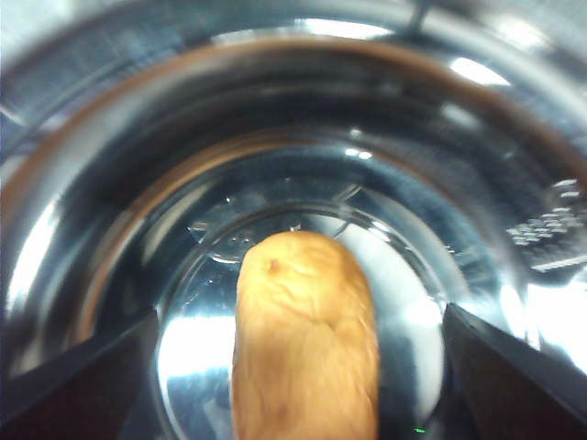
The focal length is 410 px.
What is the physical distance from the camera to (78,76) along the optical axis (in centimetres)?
12.1

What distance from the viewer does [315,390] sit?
125mm

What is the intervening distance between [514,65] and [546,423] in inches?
3.54

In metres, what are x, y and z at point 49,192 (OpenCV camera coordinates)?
(-0.079, -0.008, 0.130)

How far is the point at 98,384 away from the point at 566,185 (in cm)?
13.0

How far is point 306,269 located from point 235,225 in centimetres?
6.2

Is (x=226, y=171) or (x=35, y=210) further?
(x=226, y=171)

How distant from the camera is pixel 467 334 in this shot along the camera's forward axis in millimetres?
103

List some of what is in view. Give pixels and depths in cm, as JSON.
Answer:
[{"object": "potato", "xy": [304, 334], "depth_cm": 12.9}]

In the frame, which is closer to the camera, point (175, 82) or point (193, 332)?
point (175, 82)

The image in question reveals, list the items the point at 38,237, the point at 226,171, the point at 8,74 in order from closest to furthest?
the point at 8,74, the point at 38,237, the point at 226,171

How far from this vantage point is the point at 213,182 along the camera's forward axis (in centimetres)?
17.4

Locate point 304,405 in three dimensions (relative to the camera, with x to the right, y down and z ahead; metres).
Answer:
(0.001, 0.056, 0.124)

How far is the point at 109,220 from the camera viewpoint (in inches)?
6.03

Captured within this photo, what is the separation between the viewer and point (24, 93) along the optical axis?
0.12 meters

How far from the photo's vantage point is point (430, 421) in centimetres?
17.3

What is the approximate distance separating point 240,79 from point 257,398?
10.1 centimetres

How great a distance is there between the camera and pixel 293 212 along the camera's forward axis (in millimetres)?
192
